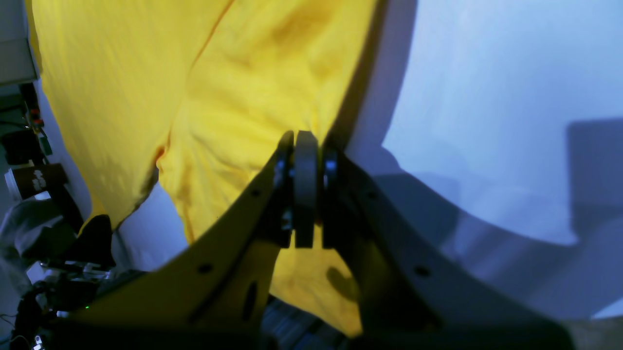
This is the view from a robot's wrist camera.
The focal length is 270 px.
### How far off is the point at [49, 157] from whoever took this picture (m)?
0.773 metres

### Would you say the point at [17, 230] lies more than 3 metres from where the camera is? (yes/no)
no

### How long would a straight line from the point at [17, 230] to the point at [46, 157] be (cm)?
76.8 centimetres

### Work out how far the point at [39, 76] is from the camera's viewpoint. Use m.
0.578 metres

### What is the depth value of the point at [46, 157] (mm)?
825 millimetres

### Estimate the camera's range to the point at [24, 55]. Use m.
0.569 metres

